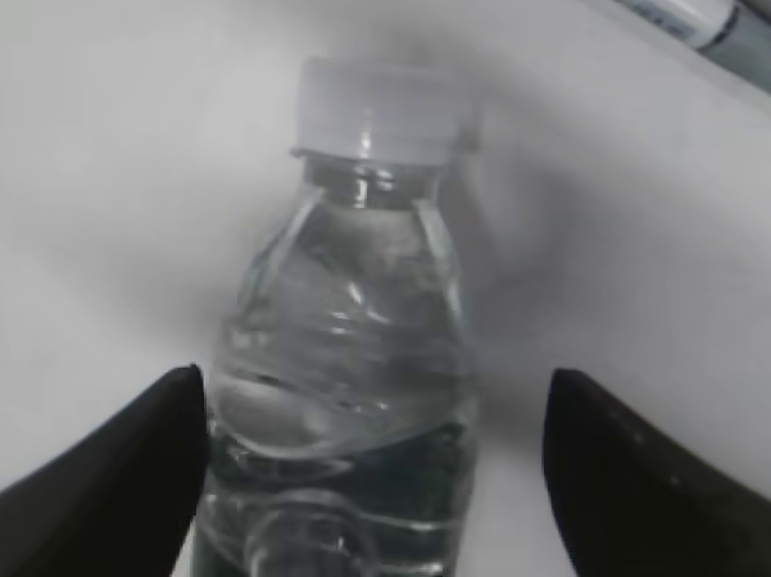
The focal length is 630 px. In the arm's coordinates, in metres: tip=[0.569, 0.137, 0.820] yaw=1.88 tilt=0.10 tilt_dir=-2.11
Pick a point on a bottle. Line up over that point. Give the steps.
Bottle: at (349, 348)
Going straight down, the gripper lands at: (379, 382)
Offset right in the picture ≈ -0.006 m
Offset up in the picture ≈ 0.006 m
Picture right, in the arm's axes = (cos(yaw), sin(yaw)) = (cos(1.88), sin(1.88)) = (-0.304, 0.953)
Picture up, in the arm's axes = (-sin(yaw), cos(yaw)) = (-0.953, -0.304)
Move = offset right · picture right + offset up · picture up = -0.006 · (-0.304, 0.953) + 0.006 · (-0.953, -0.304) = (-0.004, -0.008) m
Target = tip + move = (0.569, 0.137) + (-0.004, -0.008) = (0.565, 0.129) m
Length of the move = √((-0.004)² + (-0.008)²) = 0.009 m
Lined up before moving (within 0.02 m)? 0.009 < 0.02, so yes
